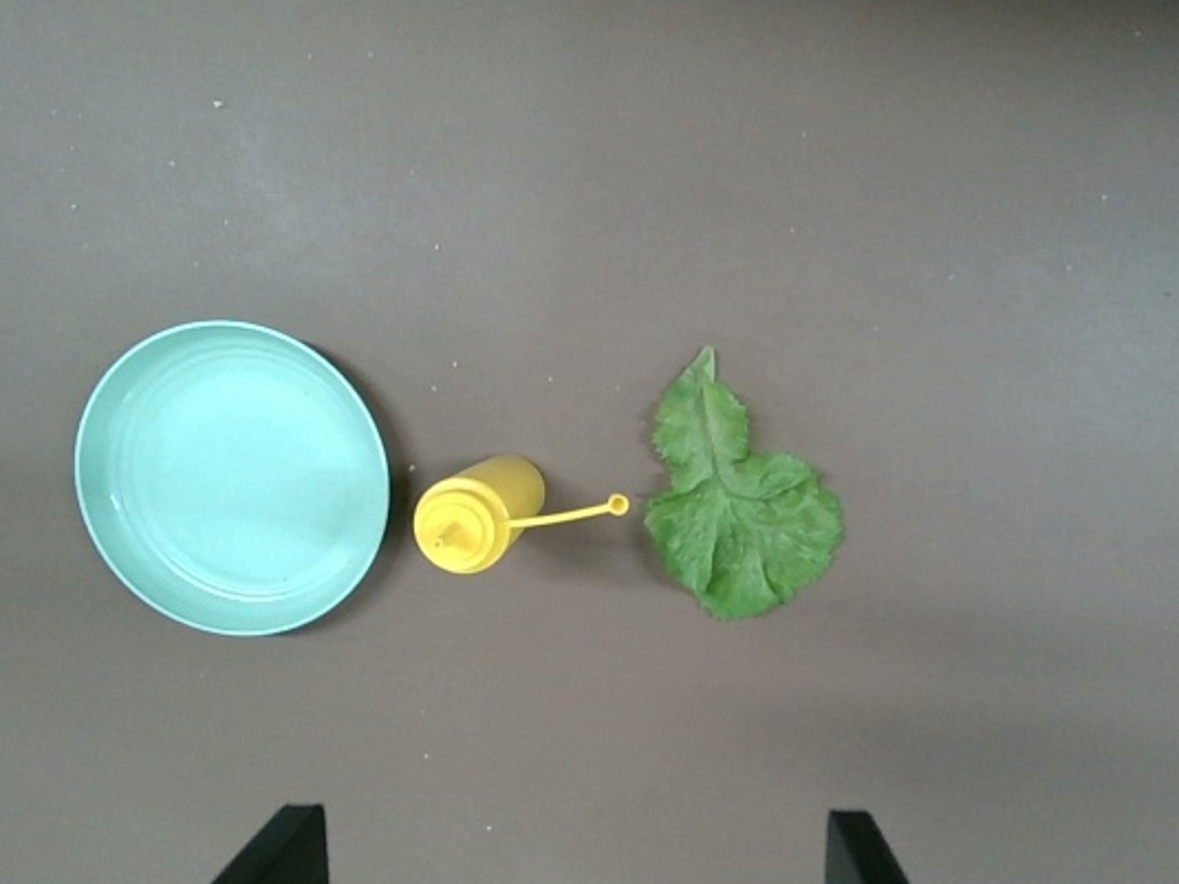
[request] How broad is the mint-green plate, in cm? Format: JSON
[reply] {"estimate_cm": 20}
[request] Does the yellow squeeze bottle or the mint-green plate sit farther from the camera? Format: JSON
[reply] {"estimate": "mint-green plate"}
